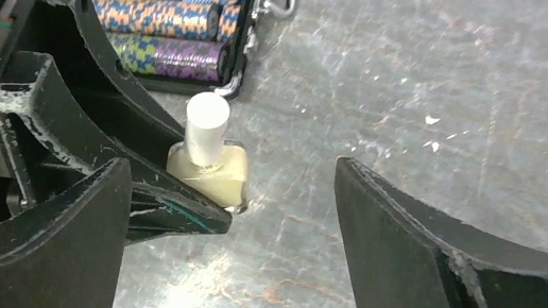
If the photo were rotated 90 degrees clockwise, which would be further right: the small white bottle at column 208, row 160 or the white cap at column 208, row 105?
The white cap
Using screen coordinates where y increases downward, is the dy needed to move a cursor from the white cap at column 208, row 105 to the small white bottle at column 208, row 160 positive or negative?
Positive
